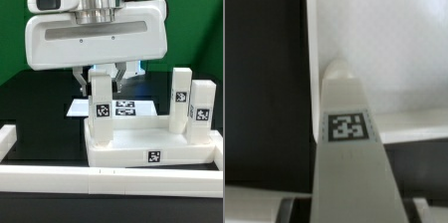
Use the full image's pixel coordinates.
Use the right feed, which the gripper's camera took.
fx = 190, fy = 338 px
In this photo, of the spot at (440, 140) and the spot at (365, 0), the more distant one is the spot at (440, 140).
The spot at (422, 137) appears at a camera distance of 19.4 cm.
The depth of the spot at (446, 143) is 21.4 cm.
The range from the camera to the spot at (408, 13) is 17.8 cm.
